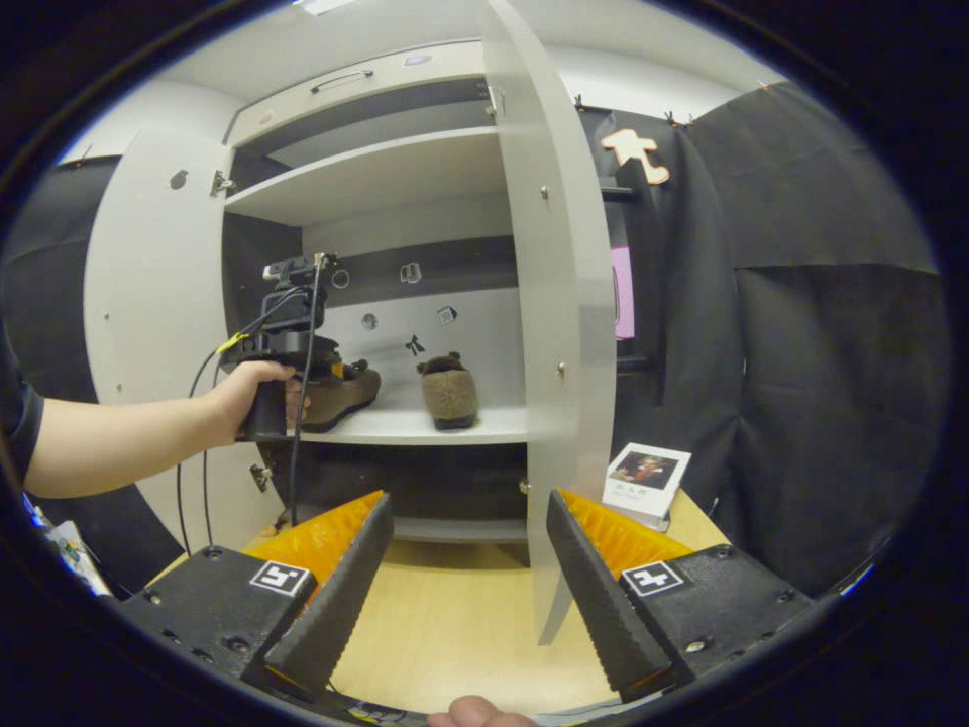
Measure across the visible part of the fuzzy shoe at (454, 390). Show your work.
True span ~ 6.9 cm
Edges: (425, 399), (474, 385)
Span in the image = sqrt((474 - 425)**2 + (399 - 385)**2) = 51 px
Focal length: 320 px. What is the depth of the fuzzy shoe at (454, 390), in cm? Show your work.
Distance = focal length * true span / span in the image = 320 * 6.9 / 51 = 43.3 cm
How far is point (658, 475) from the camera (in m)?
0.577
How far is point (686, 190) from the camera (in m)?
0.638
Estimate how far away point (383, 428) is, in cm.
44.6
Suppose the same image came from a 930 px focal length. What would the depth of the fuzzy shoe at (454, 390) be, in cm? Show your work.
Distance = focal length * true span / span in the image = 930 * 6.9 / 51 = 125.8 cm
